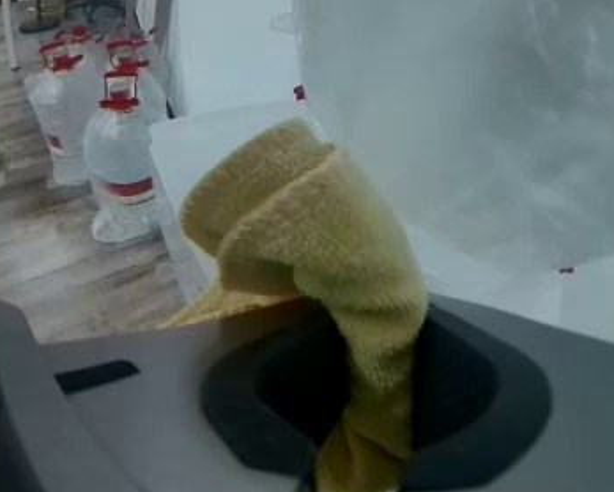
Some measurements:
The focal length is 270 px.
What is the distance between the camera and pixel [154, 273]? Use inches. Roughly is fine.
approx. 36 inches

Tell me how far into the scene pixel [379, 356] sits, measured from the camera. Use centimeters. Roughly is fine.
approx. 9 centimeters

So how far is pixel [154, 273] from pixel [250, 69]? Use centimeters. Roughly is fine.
approx. 73 centimeters

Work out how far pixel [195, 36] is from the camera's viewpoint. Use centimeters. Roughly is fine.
approx. 74 centimeters

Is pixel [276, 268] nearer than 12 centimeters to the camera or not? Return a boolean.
true

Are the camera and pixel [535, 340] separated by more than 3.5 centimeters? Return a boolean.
true

